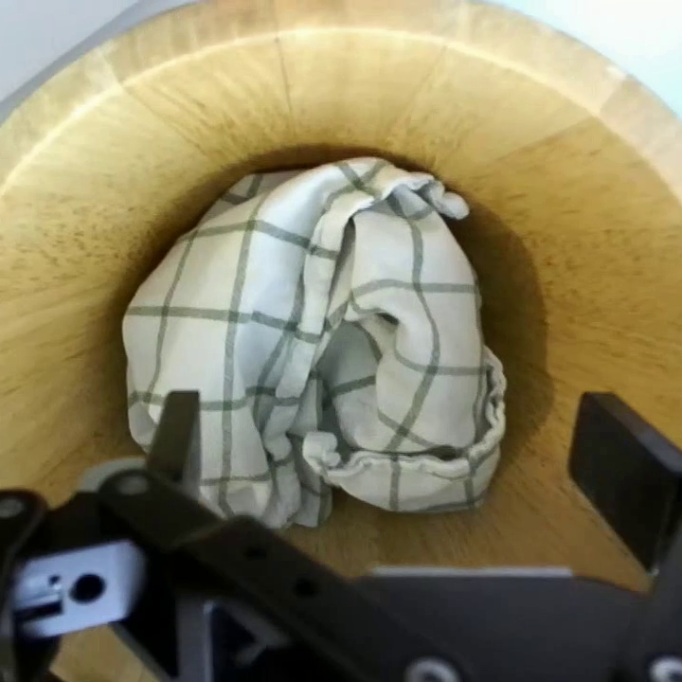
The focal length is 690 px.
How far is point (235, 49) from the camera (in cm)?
20.5
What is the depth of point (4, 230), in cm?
23.7
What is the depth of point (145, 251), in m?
0.33
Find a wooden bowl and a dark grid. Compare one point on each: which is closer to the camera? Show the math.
Wooden bowl: at (650, 246), depth ≈ 23.7 cm
Dark grid: at (289, 313), depth ≈ 30.3 cm
Compare the depths: 23.7 < 30.3
Closer to the camera: wooden bowl
